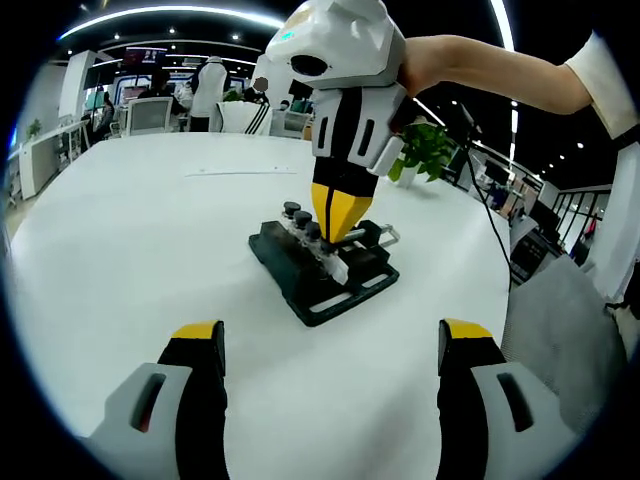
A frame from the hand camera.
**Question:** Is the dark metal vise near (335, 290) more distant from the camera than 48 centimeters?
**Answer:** no

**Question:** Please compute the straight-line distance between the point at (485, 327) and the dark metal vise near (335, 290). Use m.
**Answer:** 0.229 meters

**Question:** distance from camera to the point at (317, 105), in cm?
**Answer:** 15.5 centimeters

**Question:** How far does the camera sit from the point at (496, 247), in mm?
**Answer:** 553 millimeters

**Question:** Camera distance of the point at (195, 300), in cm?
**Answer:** 15.7 centimeters

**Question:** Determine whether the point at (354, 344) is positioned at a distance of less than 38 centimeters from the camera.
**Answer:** yes

